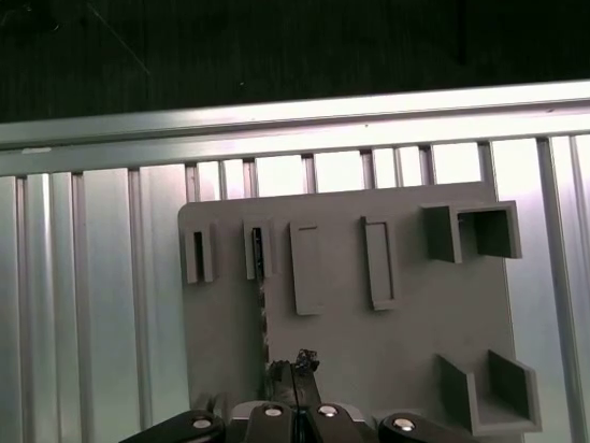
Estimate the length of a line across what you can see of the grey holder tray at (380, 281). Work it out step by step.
Real size ≈ 20.9 cm
Edges: (186, 334), (508, 311)
Size in the image = √((508 - 186)² + (334 - 311)²) = 323 px
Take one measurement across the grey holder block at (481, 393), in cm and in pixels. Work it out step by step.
Real size ≈ 5.3 cm
Edges: (442, 398), (536, 388)
Size in the image = √((536 - 442)² + (398 - 388)²) = 95 px
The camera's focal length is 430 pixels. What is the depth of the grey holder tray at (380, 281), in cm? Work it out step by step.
Distance from the camera = focal length · real size / size in the image = 430 · 20.9 / 323 = 27.8 cm
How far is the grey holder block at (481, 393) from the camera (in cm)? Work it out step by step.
Distance from the camera = focal length · real size / size in the image = 430 · 5.3 / 95 = 24.0 cm
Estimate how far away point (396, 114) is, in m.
0.29
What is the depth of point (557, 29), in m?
1.09
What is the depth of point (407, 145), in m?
0.29
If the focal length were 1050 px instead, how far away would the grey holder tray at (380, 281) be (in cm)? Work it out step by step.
Distance from the camera = focal length · real size / size in the image = 1050 · 20.9 / 323 = 67.9 cm
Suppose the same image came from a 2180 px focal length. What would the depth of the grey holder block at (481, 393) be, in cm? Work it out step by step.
Distance from the camera = focal length · real size / size in the image = 2180 · 5.3 / 95 = 121.6 cm
